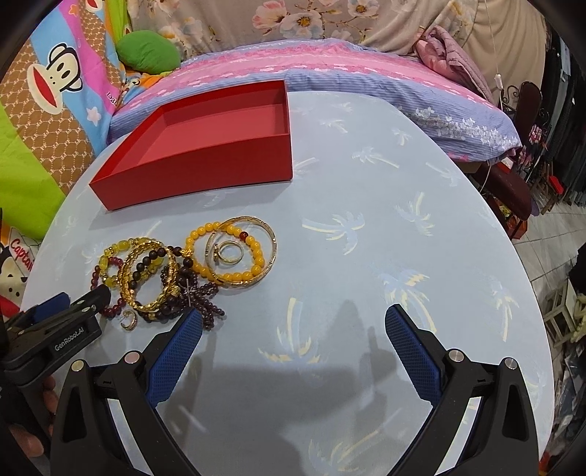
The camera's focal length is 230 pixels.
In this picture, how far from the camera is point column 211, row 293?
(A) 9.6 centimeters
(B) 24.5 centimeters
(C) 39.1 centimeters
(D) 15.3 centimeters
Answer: D
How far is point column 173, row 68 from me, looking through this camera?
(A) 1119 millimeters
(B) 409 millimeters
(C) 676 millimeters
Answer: C
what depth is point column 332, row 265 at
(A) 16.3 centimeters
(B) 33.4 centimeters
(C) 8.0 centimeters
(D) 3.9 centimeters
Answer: A
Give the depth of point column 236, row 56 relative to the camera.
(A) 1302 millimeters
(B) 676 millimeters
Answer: B
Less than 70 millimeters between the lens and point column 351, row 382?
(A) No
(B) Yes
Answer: A
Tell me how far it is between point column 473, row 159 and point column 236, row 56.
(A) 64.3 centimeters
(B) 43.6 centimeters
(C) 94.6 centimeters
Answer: C
